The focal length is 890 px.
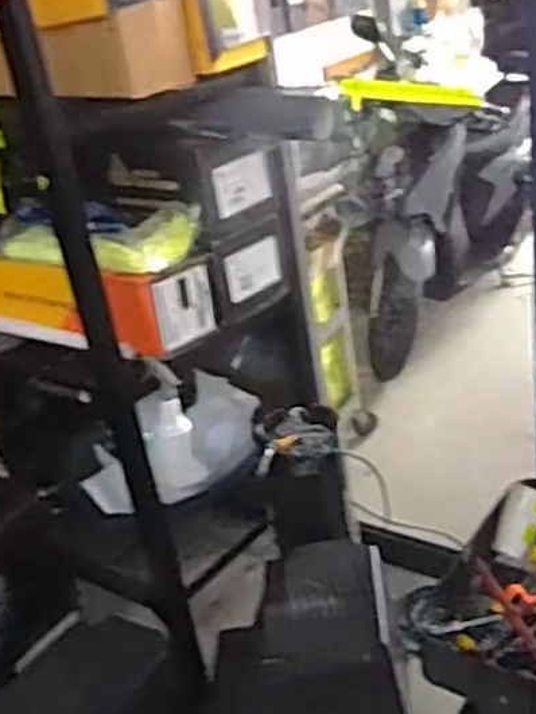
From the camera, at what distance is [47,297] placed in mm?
2030

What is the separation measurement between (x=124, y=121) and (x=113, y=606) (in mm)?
1072

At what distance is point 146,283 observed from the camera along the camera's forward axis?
174.6 cm

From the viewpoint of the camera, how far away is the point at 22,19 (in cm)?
148.2

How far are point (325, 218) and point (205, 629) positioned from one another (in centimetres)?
117.7

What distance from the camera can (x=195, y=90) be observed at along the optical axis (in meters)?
1.77

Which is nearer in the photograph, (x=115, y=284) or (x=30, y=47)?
(x=30, y=47)

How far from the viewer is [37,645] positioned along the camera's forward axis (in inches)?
80.06

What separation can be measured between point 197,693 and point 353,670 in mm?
369

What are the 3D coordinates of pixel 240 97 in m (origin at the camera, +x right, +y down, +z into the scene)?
(-0.054, -0.534, 1.848)

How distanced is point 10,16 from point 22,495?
39.35 inches

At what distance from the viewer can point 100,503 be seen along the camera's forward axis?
7.061 feet

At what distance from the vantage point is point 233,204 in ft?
6.28

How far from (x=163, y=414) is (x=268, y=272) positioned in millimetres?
410

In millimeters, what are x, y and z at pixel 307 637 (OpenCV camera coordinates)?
(82, 572, 1799)

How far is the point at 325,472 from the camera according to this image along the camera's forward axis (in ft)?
6.87

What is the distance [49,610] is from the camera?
2.05 m

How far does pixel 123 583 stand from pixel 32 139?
1.06m

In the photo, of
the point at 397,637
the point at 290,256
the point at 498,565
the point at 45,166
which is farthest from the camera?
the point at 290,256

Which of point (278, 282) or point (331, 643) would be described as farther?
point (278, 282)

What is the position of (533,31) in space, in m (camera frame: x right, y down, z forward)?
(0.496, -0.607, 1.619)

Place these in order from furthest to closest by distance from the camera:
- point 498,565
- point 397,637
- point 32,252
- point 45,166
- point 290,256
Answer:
point 290,256 > point 32,252 > point 397,637 > point 45,166 > point 498,565

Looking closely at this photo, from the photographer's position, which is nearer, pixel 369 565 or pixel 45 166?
pixel 45 166
